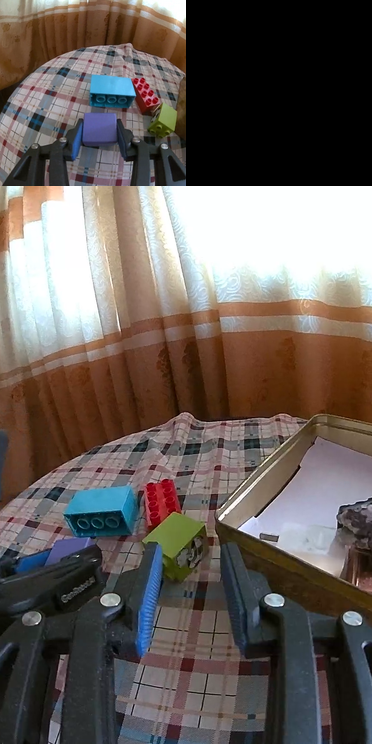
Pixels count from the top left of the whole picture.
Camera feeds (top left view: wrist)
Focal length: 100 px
What distance separates the plaid-clothed counter located at 38,99 from the camera? Answer in millimeters. Digits only.
Answer: 135
What depth would a depth sensor at the camera report for the turquoise hollow brick located at 111,91? Answer in millimeters. Digits only.
Answer: 127
Not the length, the width: how wide is the turquoise hollow brick located at 111,91? Answer in millimeters. Digits only.
Answer: 63
camera to the lime-green cube brick located at 163,121 distance pls
Answer in millimeters. Digits only.
Answer: 104
What distance is the red studded brick located at 145,94 from the camera at? Answer in millimeters. Digits only.
Answer: 142
